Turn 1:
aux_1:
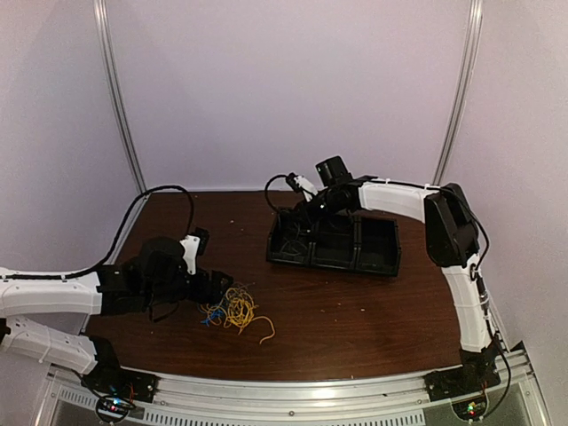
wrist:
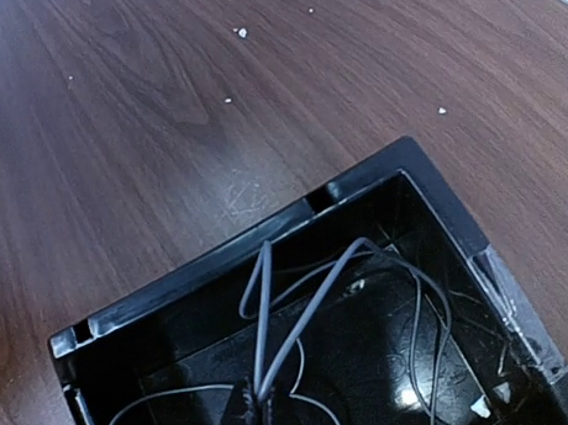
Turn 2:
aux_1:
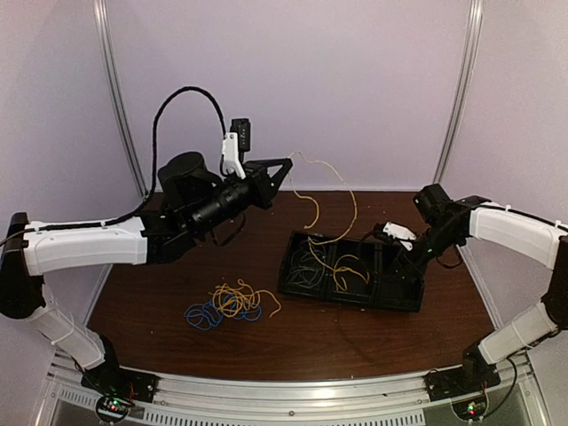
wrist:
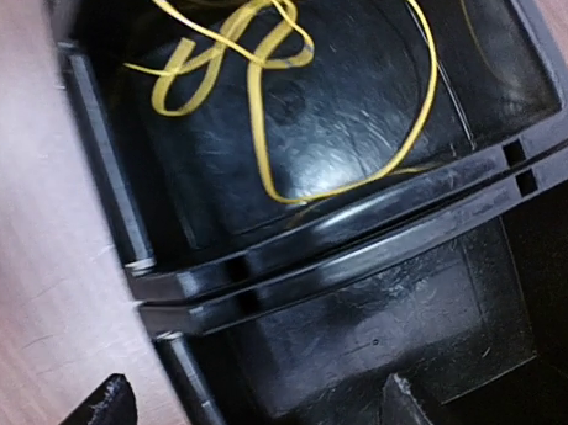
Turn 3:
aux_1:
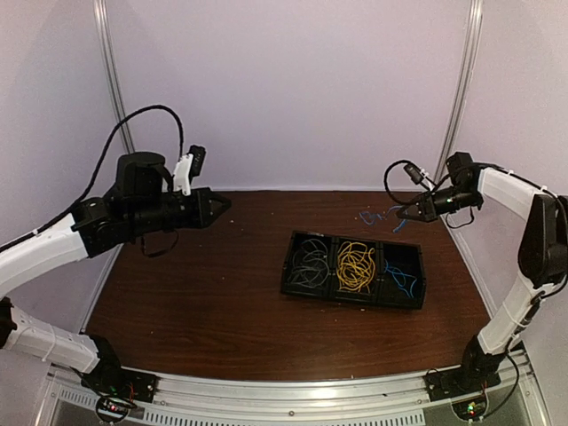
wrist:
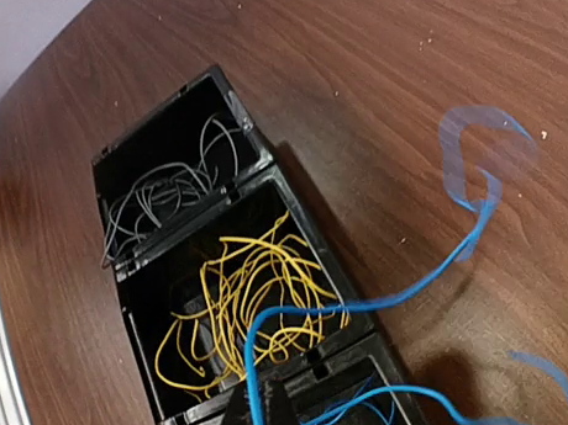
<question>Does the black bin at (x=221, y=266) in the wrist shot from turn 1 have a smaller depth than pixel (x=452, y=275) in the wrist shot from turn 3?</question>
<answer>yes</answer>
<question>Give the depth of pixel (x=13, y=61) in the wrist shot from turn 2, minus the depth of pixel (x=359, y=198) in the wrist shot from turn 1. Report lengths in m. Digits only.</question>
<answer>0.072</answer>
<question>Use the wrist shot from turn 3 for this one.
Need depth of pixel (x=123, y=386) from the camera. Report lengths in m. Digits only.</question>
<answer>0.333</answer>
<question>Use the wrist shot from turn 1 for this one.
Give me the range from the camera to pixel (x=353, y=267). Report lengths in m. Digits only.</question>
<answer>0.191</answer>
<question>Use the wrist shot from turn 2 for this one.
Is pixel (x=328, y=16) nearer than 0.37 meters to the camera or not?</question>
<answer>yes</answer>
